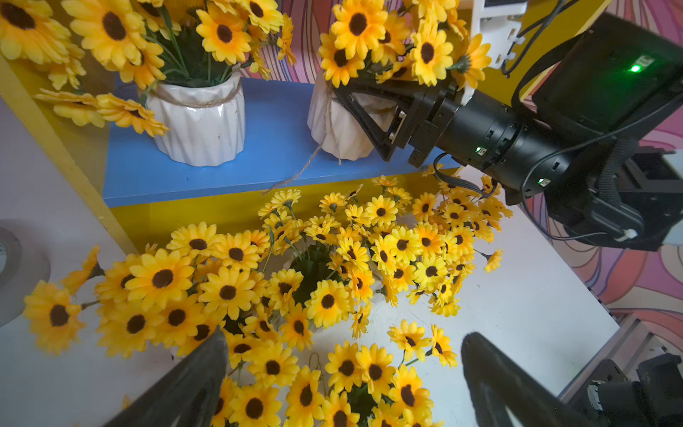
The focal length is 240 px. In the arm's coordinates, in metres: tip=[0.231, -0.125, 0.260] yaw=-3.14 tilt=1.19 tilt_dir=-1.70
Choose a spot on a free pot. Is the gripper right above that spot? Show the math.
Free pot: pixel (199, 122)
Spot straight below the gripper: (295, 380)
Gap right in the image ≈ -0.119 m
Gap up in the image ≈ 0.170 m
Image right, in the arm's axes = (cos(yaw), sin(yaw)) = (cos(-3.14), sin(-3.14)) = (-1.000, -0.002)
Image up, in the arm's axes = (-sin(yaw), cos(yaw)) = (0.002, -1.000)
Move = gap right × image right + gap up × image up = -0.119 × (-1.000, -0.002) + 0.170 × (0.002, -1.000) = (0.119, -0.170) m
Target = tip + move = (0.231, -0.125) + (0.119, -0.170) = (0.350, -0.295) m
Distance to move = √(0.119² + (-0.170)²) = 0.208 m
Lined up (within 0.02 m)? 0.208 ≥ 0.02, so no
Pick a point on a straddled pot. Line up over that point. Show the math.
Straddled pot: pixel (333, 125)
Spot straight below the gripper: (295, 380)
Gap right in the image ≈ -0.001 m
Gap up in the image ≈ 0.197 m
Image right, in the arm's axes = (cos(yaw), sin(yaw)) = (cos(-3.14), sin(-3.14)) = (-1.000, -0.002)
Image up, in the arm's axes = (-sin(yaw), cos(yaw)) = (0.002, -1.000)
Move = gap right × image right + gap up × image up = -0.001 × (-1.000, -0.002) + 0.197 × (0.002, -1.000) = (0.001, -0.197) m
Target = tip + move = (0.231, -0.125) + (0.001, -0.197) = (0.232, -0.322) m
Distance to move = √(0.001² + (-0.197)²) = 0.197 m
Lined up before the move (within 0.02 m)? 0.197 ≥ 0.02, so no
